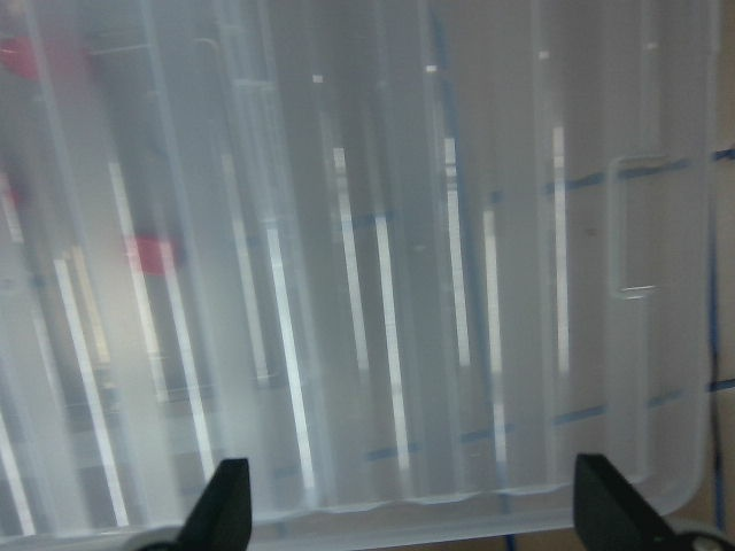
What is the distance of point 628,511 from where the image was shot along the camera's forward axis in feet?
0.378

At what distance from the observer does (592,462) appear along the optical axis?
139 millimetres

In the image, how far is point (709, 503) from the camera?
58.0 cm

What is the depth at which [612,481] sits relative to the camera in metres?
0.128
